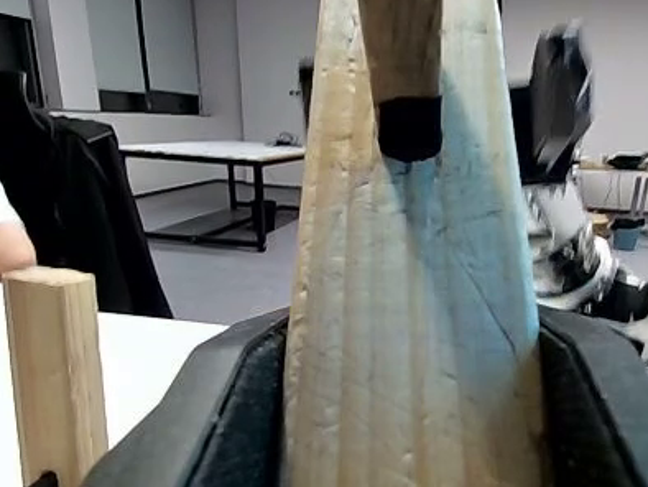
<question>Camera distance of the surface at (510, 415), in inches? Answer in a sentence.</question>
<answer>From where the picture was taken, the surface at (510, 415) is about 2.7 in away.</answer>
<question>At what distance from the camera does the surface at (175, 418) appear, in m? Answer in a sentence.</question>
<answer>Along the camera's viewing axis, the surface at (175, 418) is 0.064 m out.</answer>
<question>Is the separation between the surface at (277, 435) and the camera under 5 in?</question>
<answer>yep</answer>
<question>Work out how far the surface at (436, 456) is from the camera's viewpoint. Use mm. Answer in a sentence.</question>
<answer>In camera coordinates, the surface at (436, 456) has a depth of 70 mm.</answer>
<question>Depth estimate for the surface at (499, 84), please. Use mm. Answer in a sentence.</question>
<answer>The surface at (499, 84) appears at a camera distance of 96 mm.</answer>
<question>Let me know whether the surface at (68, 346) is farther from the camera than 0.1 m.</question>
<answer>yep</answer>
